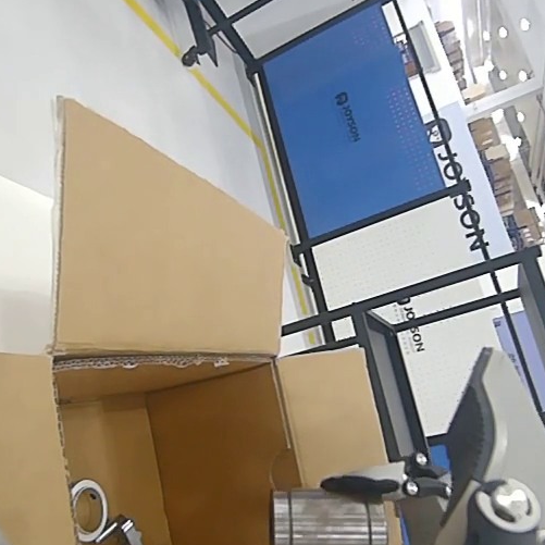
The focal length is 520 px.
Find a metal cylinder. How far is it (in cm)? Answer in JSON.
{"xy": [317, 531], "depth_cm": 31.3}
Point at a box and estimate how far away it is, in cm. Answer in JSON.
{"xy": [220, 423], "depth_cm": 52.8}
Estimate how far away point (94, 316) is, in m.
0.270
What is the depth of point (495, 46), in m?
4.506
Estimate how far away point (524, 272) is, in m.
0.942
